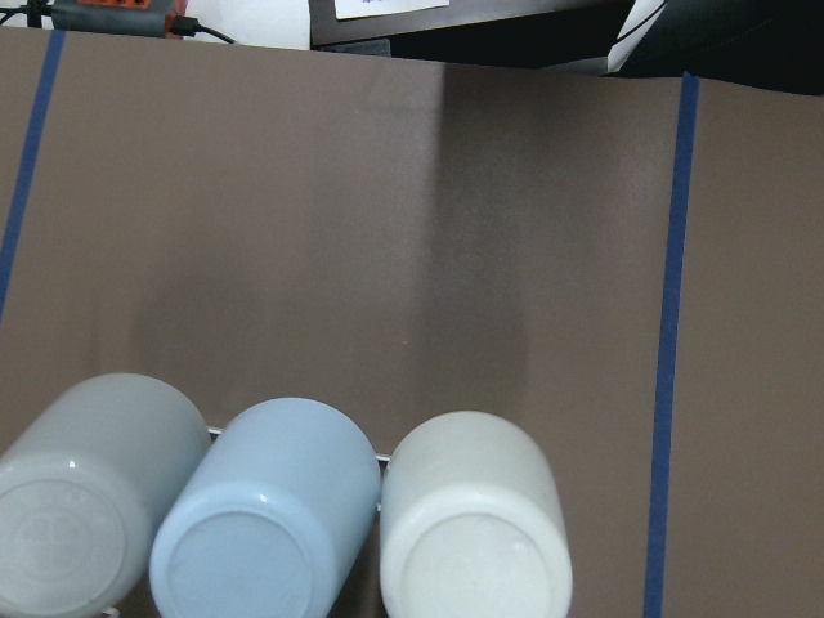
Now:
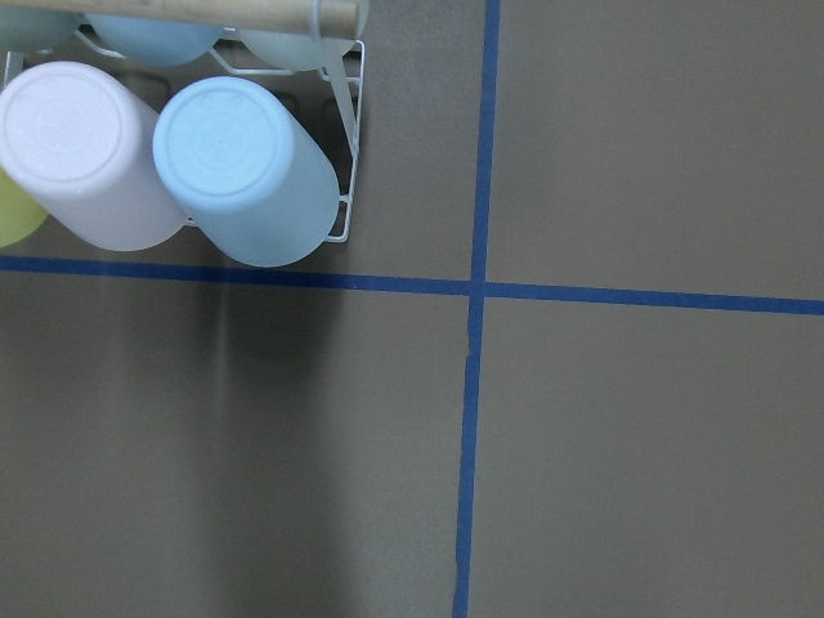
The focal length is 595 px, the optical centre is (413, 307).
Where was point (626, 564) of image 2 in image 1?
out of view
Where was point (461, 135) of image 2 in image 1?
[619, 588]
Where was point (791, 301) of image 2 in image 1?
out of view
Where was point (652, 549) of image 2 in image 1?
out of view
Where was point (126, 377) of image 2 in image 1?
out of view
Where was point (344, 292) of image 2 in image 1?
out of view
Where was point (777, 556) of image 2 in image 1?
out of view
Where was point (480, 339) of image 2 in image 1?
out of view
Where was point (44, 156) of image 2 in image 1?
out of view
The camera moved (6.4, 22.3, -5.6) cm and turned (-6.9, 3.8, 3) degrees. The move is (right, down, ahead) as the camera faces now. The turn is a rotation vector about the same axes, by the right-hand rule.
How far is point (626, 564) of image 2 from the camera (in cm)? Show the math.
Match in image 1: out of view, so can't triangulate
Depth by eye: about 39.7 cm
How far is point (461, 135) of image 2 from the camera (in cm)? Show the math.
Match in image 1: (619, 588)
Lens distortion: small
Without the rotation = (619, 588) rotated by (6.9, -3.8, -3) degrees = (579, 491)
Shift in y = 491 - 135 = 356 px
Pixels from centre = 491 - 307 = 184 px
Depth = (focal length * move down - pixels from centre * move ahead) / shift = (595 * 22.3 - 184 * (-5.6)) / 356 = (13268.5 - (-1030.4)) / 356 = 14298.9 / 356 = 40.2 cm
